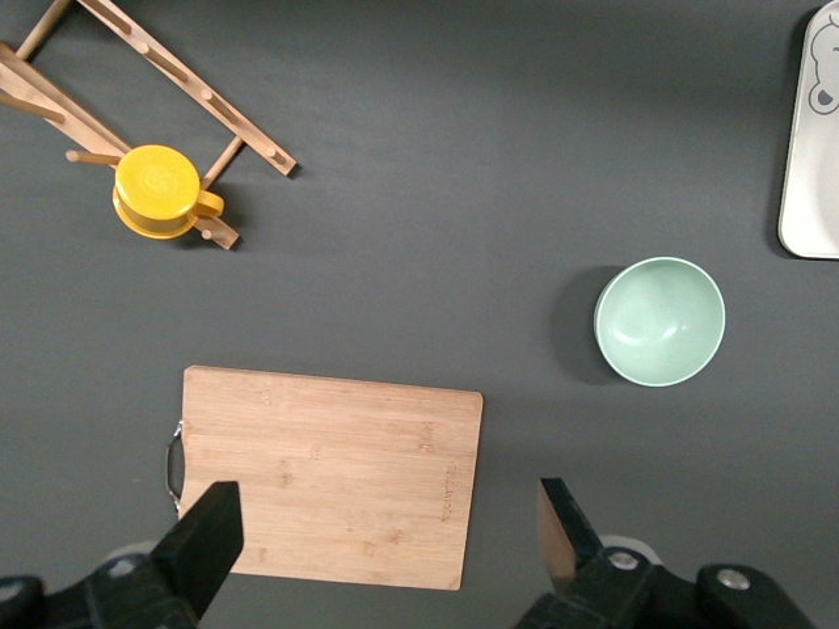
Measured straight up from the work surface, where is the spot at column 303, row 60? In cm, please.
0.0 centimetres
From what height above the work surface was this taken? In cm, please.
56.4 centimetres
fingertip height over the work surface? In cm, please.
40.9 centimetres
